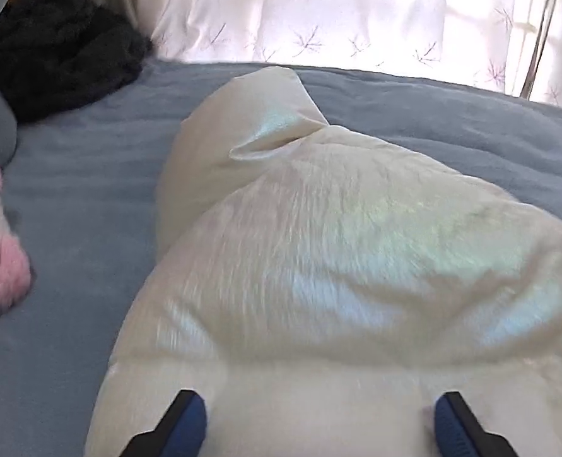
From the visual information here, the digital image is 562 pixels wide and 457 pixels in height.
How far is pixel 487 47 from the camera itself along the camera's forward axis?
0.87 metres

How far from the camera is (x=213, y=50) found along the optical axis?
1.10 m

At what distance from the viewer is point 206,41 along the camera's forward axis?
3.557 feet

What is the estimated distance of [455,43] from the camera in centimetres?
89.6

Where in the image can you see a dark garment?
(60,42)

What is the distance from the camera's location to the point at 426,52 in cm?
92.8

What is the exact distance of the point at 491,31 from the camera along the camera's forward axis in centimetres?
85.3

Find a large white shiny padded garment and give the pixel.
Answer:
(344, 269)

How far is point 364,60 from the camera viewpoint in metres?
0.99
